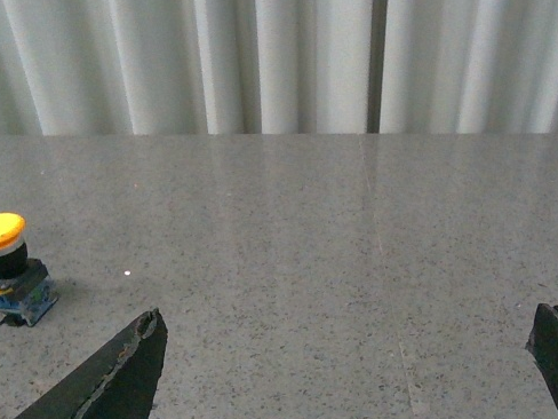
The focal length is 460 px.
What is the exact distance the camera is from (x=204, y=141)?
2.153ft

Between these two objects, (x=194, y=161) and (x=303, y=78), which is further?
(x=303, y=78)

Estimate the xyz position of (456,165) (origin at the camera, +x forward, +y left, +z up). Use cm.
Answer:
(56.3, -22.4, 5.5)

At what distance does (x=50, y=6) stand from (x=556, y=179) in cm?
69.2

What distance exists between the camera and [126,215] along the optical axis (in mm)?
474

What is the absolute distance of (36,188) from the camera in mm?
538

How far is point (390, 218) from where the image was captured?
17.94 inches

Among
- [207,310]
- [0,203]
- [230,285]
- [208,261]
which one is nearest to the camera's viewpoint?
[207,310]

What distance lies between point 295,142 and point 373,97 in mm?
140

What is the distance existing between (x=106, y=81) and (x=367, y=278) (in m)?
0.540

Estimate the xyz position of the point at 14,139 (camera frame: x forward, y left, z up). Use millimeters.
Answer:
(685, 389, 103)

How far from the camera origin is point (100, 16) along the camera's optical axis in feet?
2.143

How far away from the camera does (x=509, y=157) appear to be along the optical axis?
0.581 meters

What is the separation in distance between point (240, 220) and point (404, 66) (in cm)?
34.7

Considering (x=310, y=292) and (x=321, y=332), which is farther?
(x=310, y=292)

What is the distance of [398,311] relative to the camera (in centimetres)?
33.6

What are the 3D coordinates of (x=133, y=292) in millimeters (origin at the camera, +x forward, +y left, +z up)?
(367, 116, -66)

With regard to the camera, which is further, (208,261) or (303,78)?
(303,78)

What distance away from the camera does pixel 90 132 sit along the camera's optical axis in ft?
2.396

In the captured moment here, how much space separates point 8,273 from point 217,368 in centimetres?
16.2

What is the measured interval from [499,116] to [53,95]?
26.31 inches

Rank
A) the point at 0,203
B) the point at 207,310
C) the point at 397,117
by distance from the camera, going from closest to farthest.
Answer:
the point at 207,310 → the point at 0,203 → the point at 397,117

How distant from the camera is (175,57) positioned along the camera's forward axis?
26.97 inches
